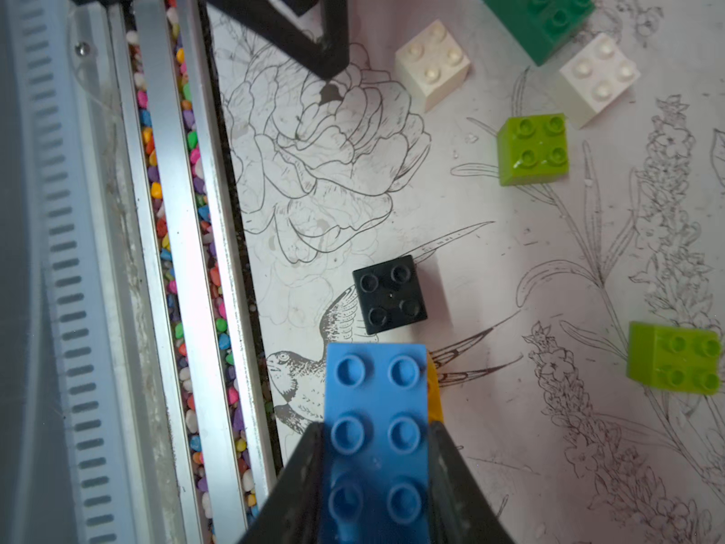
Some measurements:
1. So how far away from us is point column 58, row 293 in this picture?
20.9 cm
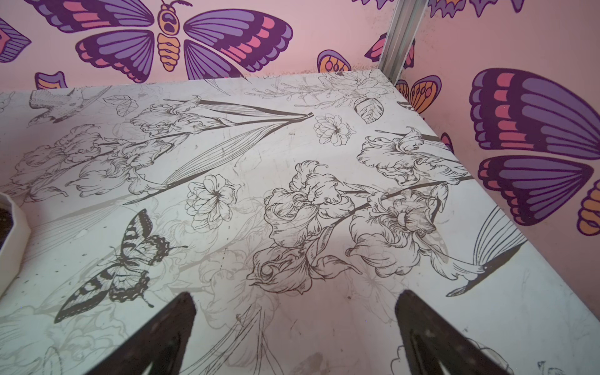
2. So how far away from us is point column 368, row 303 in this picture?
16.4 cm
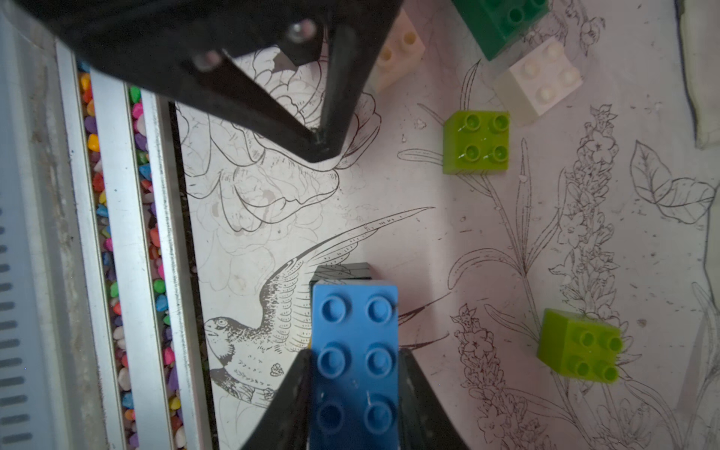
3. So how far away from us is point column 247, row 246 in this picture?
16.3 cm
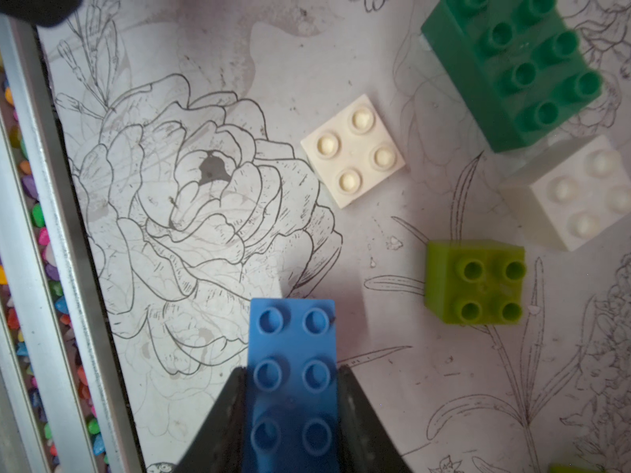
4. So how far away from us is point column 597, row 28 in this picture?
12.5 cm
